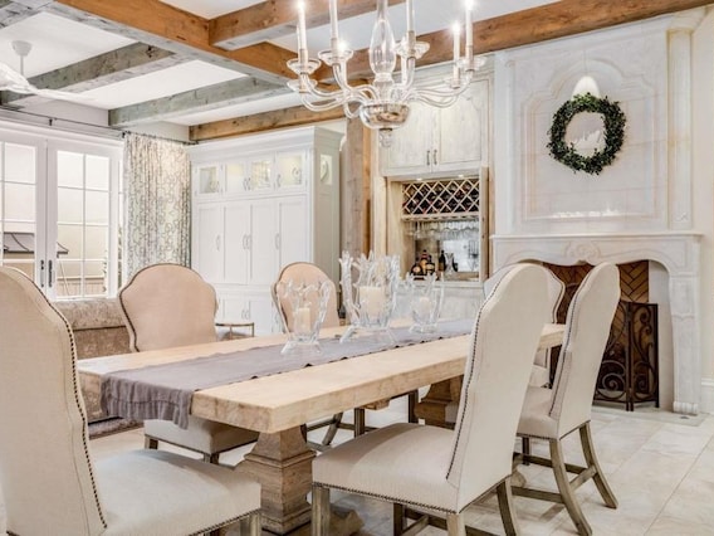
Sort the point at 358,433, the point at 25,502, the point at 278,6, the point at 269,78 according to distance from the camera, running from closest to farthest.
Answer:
the point at 25,502, the point at 358,433, the point at 278,6, the point at 269,78

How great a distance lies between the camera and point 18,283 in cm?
128

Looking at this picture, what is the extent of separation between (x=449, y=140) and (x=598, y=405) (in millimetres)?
2531

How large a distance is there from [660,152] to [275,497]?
3.68 metres

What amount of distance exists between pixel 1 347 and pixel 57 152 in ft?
20.3

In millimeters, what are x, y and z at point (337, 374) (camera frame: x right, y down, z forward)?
(-58, 315, 1811)

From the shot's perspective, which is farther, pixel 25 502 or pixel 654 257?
pixel 654 257

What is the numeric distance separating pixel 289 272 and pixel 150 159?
495 cm

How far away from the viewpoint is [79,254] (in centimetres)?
701

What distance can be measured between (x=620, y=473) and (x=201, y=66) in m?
4.77

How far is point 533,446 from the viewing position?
352 cm

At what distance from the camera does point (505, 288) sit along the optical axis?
5.26 ft

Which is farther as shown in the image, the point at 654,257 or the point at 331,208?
the point at 331,208

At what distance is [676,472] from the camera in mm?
3079

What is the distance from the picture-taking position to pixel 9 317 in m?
1.30

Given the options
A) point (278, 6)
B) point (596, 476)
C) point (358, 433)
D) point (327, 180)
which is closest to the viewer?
point (596, 476)

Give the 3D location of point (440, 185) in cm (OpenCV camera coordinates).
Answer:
(80, -78, 582)

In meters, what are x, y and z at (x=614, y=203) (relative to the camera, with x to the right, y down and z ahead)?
(1.92, -0.48, 4.56)

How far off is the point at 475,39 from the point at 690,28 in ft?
4.92

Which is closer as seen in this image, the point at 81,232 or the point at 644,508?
the point at 644,508

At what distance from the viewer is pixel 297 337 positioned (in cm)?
228

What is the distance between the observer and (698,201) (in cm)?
429

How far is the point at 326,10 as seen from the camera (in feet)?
12.5
